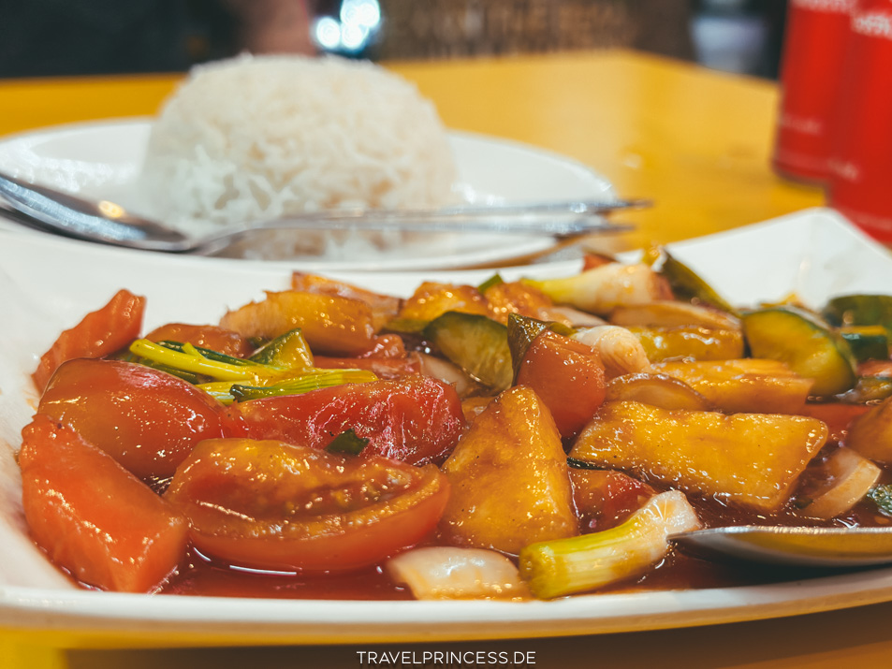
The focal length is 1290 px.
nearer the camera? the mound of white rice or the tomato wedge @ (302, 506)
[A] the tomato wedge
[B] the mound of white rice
[A] the tomato wedge
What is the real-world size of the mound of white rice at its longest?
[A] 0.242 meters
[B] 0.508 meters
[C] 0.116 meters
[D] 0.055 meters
[C] 0.116 meters
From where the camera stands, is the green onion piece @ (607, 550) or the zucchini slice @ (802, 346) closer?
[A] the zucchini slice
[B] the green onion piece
[B] the green onion piece
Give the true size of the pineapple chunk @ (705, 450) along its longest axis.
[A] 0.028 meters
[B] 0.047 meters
[B] 0.047 meters
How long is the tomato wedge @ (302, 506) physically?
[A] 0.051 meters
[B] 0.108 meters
[A] 0.051 meters
